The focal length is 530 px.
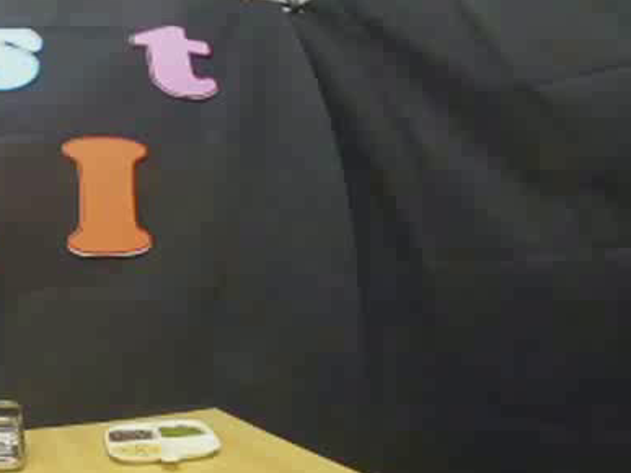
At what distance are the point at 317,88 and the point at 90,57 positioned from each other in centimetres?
52.3

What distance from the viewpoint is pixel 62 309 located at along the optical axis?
2.709 feet

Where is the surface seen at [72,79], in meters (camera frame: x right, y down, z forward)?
(-0.432, -0.368, 0.906)

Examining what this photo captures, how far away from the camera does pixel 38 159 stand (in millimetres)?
845

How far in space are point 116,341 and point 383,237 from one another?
2.010 feet

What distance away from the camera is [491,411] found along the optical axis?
3.107 feet

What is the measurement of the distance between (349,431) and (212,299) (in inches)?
18.52

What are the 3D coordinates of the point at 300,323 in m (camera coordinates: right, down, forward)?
(-0.028, 0.201, 1.070)

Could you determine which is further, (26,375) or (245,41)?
(245,41)

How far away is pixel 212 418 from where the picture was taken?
88.7 cm

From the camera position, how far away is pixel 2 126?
81.9cm

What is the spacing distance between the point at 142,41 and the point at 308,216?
541 millimetres

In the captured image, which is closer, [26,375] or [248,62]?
[26,375]

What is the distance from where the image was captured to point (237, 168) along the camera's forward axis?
1.055 meters

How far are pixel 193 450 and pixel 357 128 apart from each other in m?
0.853

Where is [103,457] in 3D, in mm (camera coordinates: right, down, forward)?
(-290, 370, 654)

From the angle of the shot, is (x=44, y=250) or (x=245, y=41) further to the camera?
(x=245, y=41)

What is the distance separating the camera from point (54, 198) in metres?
0.849

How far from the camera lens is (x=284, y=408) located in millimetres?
1027

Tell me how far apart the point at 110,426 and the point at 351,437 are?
0.555m

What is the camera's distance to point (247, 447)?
0.737m
